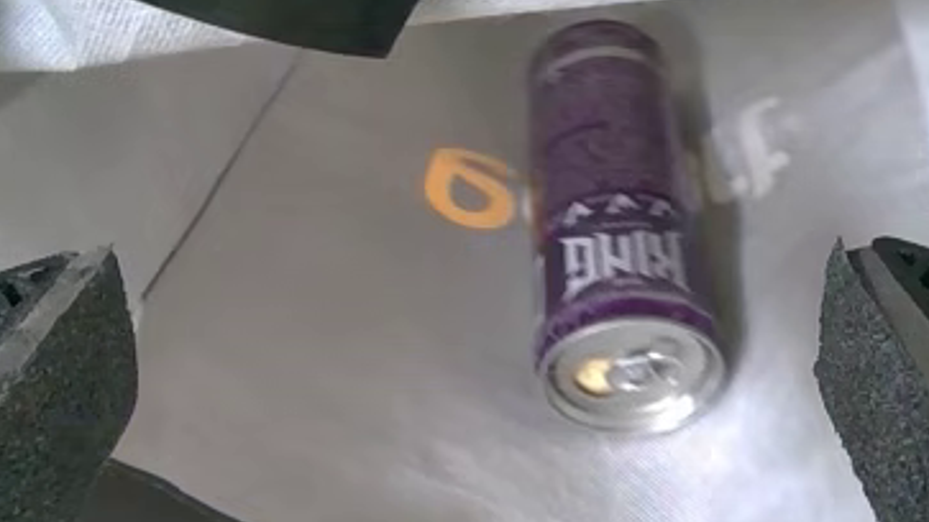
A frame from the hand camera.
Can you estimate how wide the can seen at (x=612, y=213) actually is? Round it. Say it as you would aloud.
five centimetres
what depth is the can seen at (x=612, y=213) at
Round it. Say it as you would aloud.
thirty-one centimetres
